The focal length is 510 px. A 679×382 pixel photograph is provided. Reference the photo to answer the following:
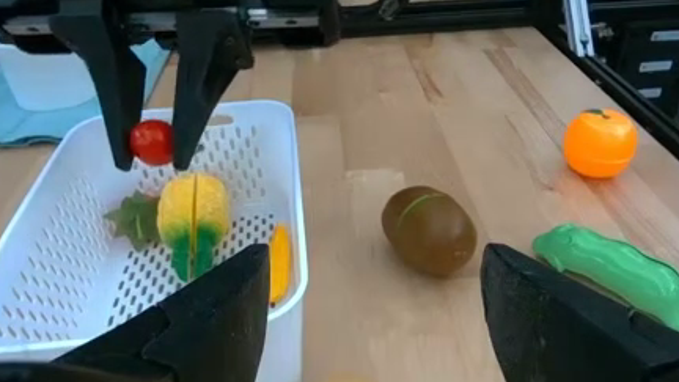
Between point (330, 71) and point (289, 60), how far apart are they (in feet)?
0.201

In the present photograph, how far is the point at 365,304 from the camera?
0.314 m

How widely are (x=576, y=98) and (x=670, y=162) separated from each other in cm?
12.2

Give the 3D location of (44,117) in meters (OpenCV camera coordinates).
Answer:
(-0.302, -0.076, 0.513)

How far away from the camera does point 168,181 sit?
1.209 feet

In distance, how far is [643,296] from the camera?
29.4 cm

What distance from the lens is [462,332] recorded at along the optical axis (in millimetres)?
295

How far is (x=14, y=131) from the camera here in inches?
19.18

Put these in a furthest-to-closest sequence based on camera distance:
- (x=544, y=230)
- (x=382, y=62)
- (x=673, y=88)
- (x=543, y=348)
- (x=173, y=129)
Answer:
(x=673, y=88) > (x=382, y=62) > (x=544, y=230) > (x=173, y=129) > (x=543, y=348)

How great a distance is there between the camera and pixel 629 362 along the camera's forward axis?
0.062 m

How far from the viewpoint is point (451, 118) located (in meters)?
0.494

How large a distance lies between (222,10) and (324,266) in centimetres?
17.4

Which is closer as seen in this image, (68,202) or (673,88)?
(68,202)

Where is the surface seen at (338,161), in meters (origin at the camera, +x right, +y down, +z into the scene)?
(-0.001, -0.026, 0.440)

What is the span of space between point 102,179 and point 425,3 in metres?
0.504

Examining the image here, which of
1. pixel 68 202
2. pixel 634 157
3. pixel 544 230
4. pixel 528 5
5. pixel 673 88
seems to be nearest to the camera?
pixel 68 202

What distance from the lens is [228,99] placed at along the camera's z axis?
0.539 m

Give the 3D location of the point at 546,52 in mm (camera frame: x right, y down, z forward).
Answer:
(249, -167, 612)

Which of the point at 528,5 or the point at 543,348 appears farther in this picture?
the point at 528,5

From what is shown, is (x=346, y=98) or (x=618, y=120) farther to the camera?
(x=346, y=98)

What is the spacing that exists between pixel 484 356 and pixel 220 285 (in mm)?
233

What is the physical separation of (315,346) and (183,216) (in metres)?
0.118

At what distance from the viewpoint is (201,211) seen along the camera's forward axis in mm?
329
